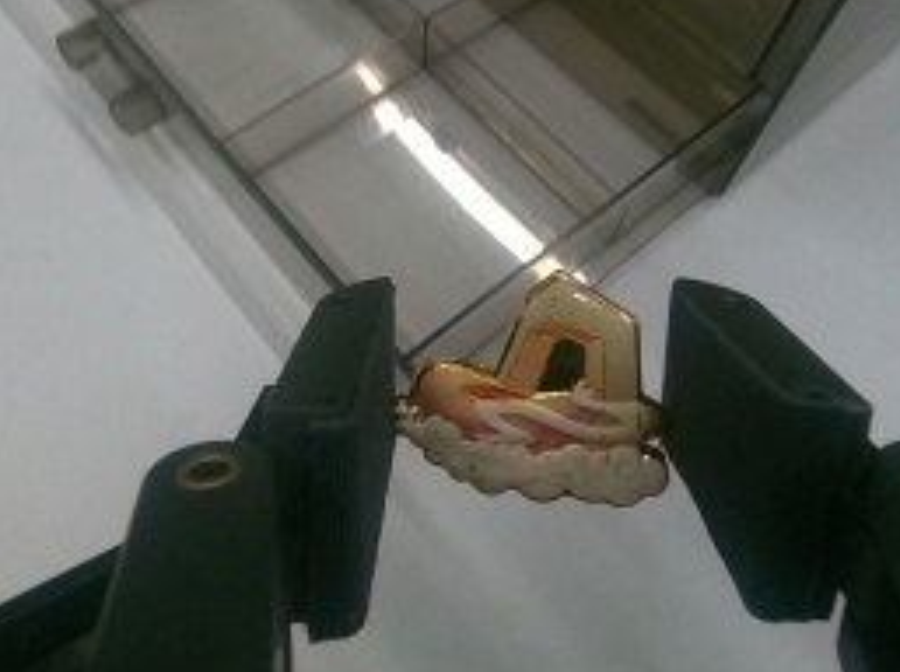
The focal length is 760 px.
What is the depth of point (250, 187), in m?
0.192
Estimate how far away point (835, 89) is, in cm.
20.5
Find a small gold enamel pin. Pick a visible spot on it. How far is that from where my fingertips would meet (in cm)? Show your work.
Where the fingertips would meet: at (511, 334), depth ≈ 11.2 cm
Small gold enamel pin: at (537, 425), depth ≈ 8.4 cm
Forward = object depth − fingertip depth = 8.4 − 11.2 = -2.8 cm
Right of the fingertips ≈ 0.1 cm
Down from the fingertips ≈ 0.8 cm
Total distance = √(forward² + right² + down²) = √((-2.8)² + 0.1² + 0.8²) = 2.9 cm
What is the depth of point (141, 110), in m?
0.180
